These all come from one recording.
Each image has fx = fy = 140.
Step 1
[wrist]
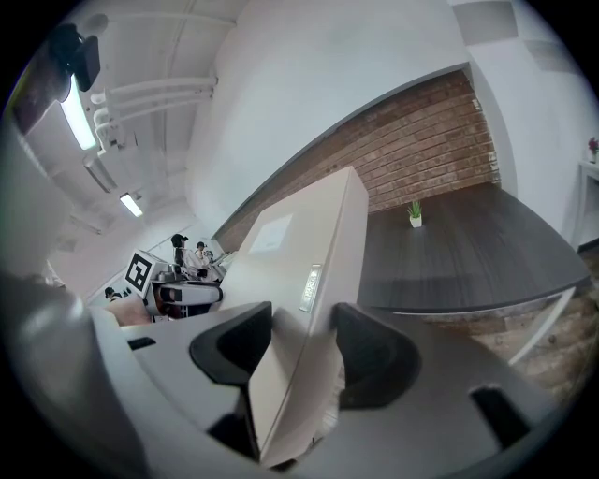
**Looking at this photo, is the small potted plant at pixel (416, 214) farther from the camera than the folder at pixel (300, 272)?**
yes

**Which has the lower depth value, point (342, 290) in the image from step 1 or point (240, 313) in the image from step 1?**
The closer one is point (240, 313) in the image from step 1.

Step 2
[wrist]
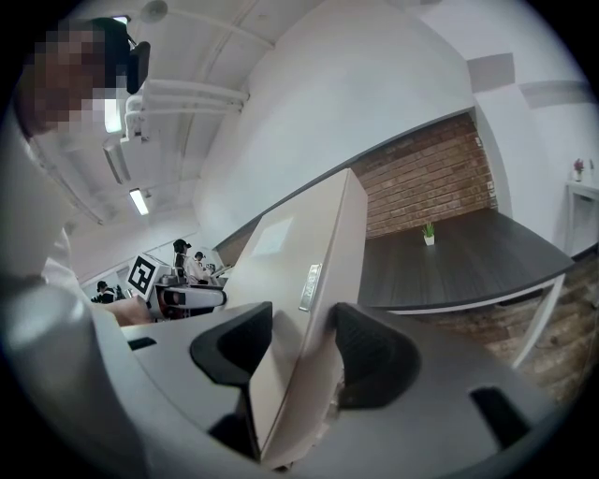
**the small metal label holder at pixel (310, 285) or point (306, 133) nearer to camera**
The closer one is the small metal label holder at pixel (310, 285).

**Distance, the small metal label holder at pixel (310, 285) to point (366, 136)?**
That's roughly 110.9 centimetres.

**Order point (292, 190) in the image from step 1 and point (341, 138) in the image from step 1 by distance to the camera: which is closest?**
That would be point (341, 138) in the image from step 1.

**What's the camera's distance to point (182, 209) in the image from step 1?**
Somewhere near 380.7 centimetres.

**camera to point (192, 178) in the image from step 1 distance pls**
The depth is 261.1 centimetres.

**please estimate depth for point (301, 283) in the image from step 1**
I'd say 10.4 centimetres.

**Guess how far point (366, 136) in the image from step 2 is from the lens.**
It's roughly 80.8 centimetres from the lens.

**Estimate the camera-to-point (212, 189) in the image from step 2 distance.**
It's 255.1 centimetres away.

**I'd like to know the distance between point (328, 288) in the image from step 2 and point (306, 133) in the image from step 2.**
Close to 132.9 centimetres.

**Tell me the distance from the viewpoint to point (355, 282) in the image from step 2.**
It's roughly 11.2 centimetres from the lens.

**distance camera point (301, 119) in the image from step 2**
Roughly 102.4 centimetres.

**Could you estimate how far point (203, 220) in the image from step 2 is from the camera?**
Its depth is about 358.9 centimetres.

